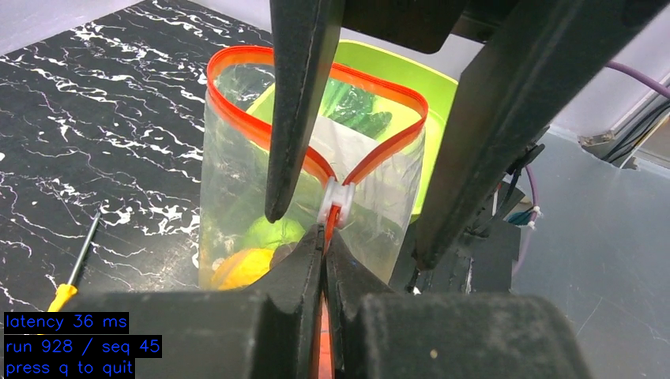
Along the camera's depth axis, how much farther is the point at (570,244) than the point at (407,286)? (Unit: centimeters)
8.7 centimeters.
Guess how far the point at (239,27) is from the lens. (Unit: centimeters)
74.4 centimeters.
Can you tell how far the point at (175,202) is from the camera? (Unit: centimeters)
42.9 centimeters.
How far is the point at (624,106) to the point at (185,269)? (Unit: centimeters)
81.8 centimeters.
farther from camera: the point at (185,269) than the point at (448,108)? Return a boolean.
False
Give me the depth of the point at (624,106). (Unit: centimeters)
64.9 centimeters.
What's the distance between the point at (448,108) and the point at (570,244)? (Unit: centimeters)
29.2 centimeters.
